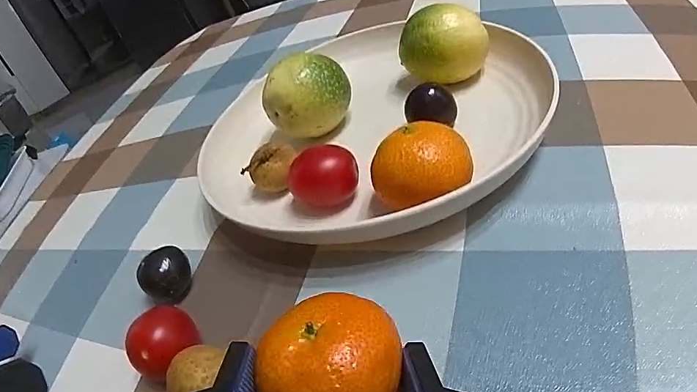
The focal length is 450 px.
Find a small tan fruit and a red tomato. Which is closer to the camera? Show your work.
Small tan fruit: at (270, 163), depth: about 21.9 cm
Red tomato: at (160, 332), depth: about 16.3 cm
Comparison: 16.3 < 21.9
Answer: red tomato
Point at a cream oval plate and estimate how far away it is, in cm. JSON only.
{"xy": [506, 103], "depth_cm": 21.8}
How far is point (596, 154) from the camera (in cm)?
17.9
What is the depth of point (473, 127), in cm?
21.7
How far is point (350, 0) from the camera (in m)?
0.45
